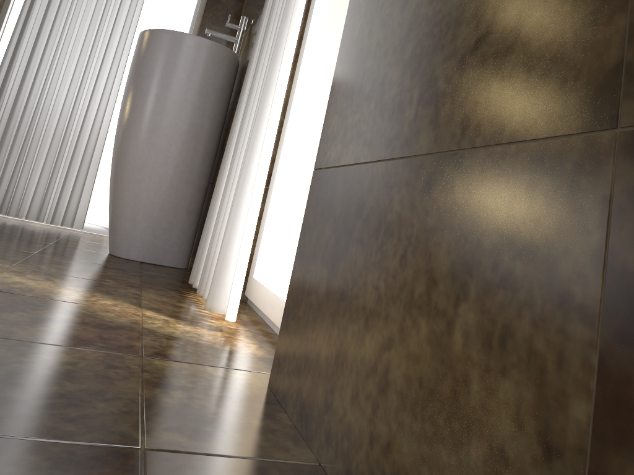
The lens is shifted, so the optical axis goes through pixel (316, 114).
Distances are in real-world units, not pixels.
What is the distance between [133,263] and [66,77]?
121 centimetres

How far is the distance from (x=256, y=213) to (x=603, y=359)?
97 centimetres

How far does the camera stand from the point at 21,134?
261 centimetres

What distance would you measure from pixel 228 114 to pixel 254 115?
98 centimetres

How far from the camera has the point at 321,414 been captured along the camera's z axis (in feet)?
2.11

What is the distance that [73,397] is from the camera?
649 millimetres

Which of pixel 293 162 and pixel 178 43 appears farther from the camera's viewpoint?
pixel 178 43

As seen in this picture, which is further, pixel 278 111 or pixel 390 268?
pixel 278 111

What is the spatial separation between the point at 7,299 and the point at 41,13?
6.71 ft

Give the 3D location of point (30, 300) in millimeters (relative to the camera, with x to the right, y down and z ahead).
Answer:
(-583, 378, 1088)

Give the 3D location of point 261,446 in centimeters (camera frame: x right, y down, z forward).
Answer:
(-6, 39, 63)

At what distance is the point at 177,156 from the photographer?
2068 millimetres

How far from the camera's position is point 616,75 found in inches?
13.9

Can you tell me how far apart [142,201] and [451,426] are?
5.91 feet

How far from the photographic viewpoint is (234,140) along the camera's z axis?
1595 mm

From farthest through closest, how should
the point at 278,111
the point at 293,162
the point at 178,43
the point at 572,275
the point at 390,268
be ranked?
the point at 178,43 → the point at 293,162 → the point at 278,111 → the point at 390,268 → the point at 572,275

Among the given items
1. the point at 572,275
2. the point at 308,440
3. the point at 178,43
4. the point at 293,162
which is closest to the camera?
the point at 572,275

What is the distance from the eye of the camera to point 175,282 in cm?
173

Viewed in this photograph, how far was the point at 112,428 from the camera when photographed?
59cm

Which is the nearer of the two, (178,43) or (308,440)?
(308,440)

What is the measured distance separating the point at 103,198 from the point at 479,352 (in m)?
5.10

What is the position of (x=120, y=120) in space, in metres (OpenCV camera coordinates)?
(-0.79, 0.02, 2.14)

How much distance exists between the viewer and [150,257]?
2071 mm
